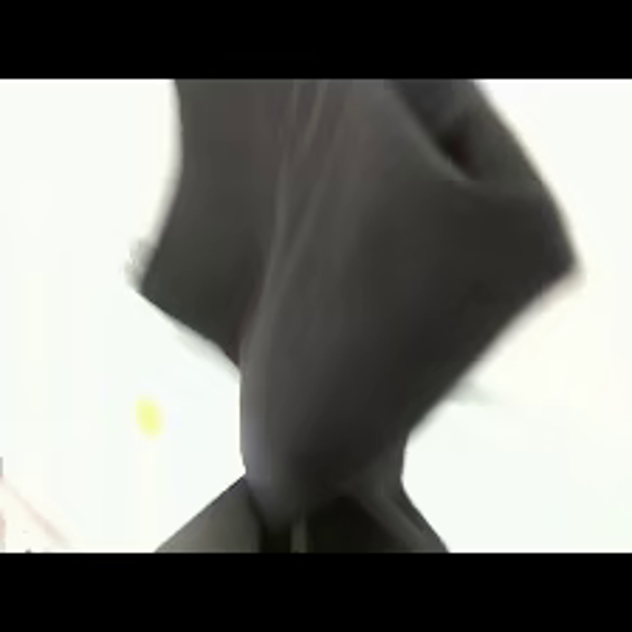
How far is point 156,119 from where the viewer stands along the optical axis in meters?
0.45

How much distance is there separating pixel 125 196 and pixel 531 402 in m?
0.34

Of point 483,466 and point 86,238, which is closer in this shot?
point 483,466

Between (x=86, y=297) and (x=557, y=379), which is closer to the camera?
(x=557, y=379)

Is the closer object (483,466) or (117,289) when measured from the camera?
(483,466)

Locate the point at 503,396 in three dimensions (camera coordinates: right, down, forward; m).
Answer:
(0.107, 0.021, 0.301)

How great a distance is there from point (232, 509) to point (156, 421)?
1.254ft

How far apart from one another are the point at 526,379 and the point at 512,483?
0.174 ft

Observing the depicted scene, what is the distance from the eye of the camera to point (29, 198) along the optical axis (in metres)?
0.60

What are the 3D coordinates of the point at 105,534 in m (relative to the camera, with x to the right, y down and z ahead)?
(-0.163, 0.177, 0.624)

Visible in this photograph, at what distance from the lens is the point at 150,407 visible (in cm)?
52.6

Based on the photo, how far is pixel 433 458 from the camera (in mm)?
336

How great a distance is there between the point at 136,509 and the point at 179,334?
0.19 metres

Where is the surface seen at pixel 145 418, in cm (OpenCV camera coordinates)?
(-10.7, 5.6, 53.5)

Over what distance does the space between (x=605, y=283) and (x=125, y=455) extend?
1.396ft

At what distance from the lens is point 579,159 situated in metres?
0.26

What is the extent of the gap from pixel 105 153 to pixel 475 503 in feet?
1.22

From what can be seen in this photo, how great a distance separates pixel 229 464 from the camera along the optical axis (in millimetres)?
465

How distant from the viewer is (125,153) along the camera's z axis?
48.4 cm

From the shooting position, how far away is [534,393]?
0.950ft

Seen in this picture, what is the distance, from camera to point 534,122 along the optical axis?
0.874 feet
